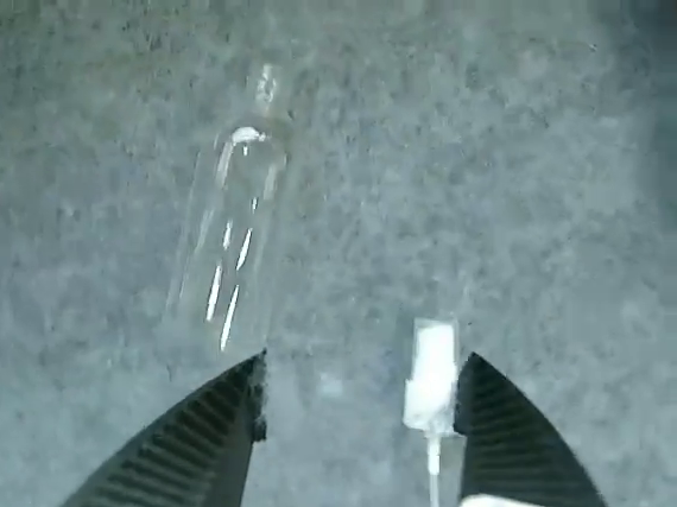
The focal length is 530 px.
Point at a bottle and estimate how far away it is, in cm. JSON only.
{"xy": [221, 297], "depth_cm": 23.3}
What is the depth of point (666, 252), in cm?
19.4
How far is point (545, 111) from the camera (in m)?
0.199
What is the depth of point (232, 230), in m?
0.229
